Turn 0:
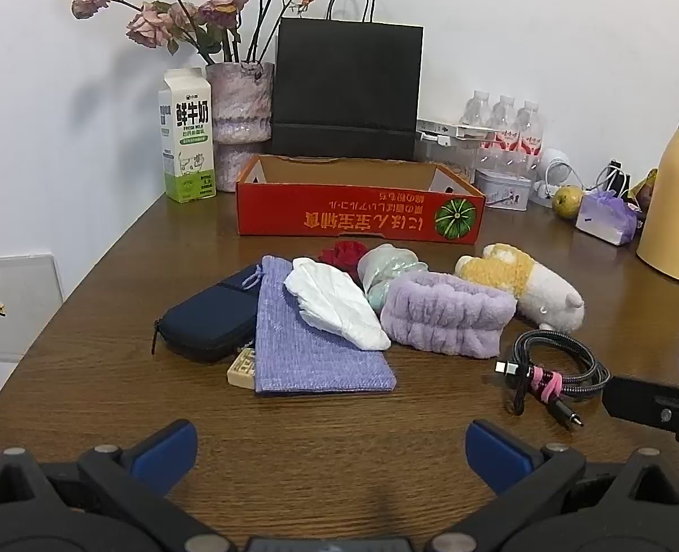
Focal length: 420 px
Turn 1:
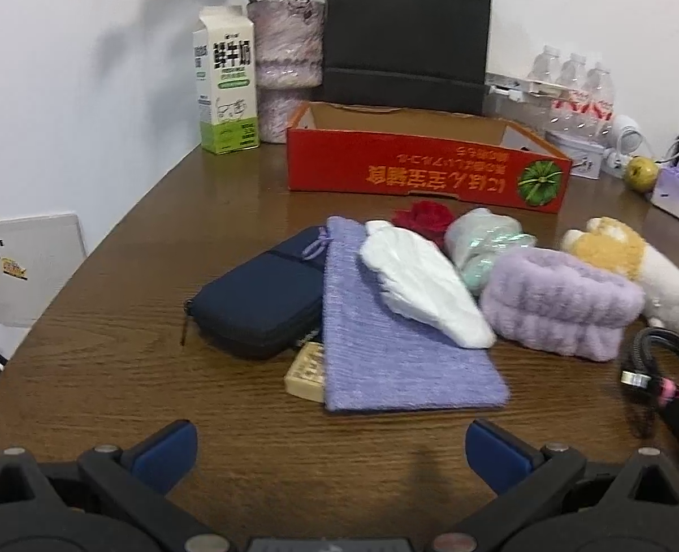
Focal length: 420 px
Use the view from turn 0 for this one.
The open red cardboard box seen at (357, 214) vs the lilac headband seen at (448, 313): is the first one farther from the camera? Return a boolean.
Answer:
true
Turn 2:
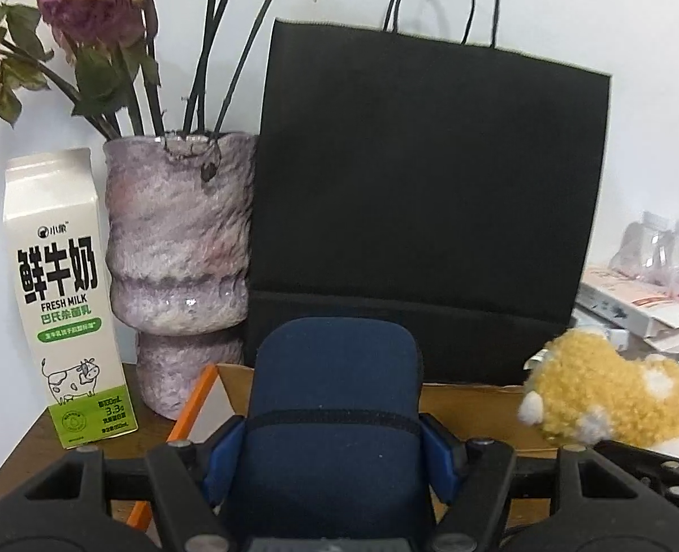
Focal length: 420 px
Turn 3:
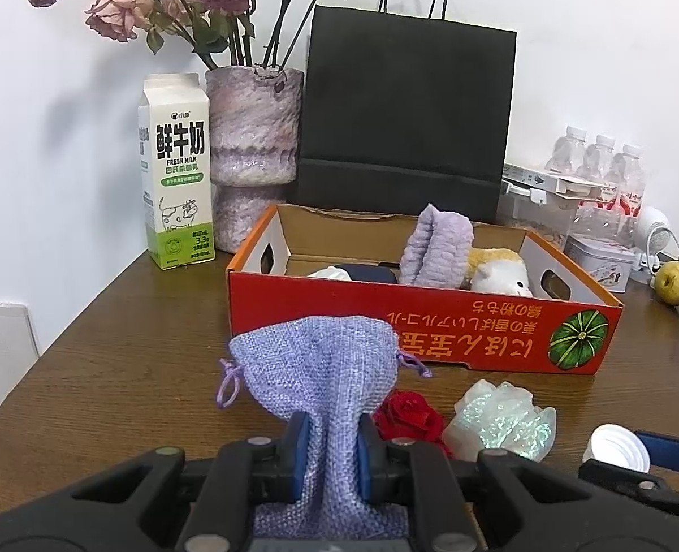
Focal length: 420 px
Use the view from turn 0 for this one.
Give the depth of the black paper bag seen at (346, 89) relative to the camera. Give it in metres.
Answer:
roughly 0.696 metres
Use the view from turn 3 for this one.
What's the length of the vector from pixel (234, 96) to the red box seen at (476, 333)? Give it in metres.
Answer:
roughly 0.369 metres
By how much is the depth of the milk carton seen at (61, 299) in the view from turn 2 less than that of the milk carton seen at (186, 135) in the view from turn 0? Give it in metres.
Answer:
0.393 metres
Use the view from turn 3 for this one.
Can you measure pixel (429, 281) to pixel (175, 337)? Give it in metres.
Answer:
roughly 0.239 metres
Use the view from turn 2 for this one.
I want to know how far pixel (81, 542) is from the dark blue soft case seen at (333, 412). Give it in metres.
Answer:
roughly 0.091 metres
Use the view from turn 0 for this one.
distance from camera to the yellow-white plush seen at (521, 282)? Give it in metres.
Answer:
roughly 0.373 metres
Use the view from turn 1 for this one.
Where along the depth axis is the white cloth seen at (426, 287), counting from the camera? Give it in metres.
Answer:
roughly 0.247 metres
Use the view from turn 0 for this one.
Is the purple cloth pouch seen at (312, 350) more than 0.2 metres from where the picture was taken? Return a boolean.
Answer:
true
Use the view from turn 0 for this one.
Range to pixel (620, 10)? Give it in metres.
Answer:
roughly 0.716 metres
